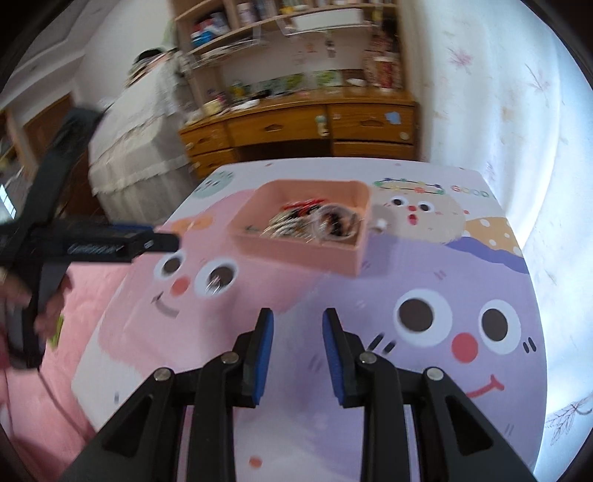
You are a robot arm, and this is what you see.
At what distance from the camera does the spot at pixel (247, 147) appear?
Answer:
approximately 1.030 m
At what distance from the camera does the spot at pixel (217, 92) appear?
Answer:
approximately 1.113 m
At what distance from the camera does the spot at pixel (466, 255) appear?
Answer:
approximately 0.235 m
At what distance from the camera does the spot at pixel (112, 283) appear?
Answer:
approximately 0.364 m
At what distance from the camera does the spot at pixel (414, 369) appear?
Answer:
approximately 0.170 m
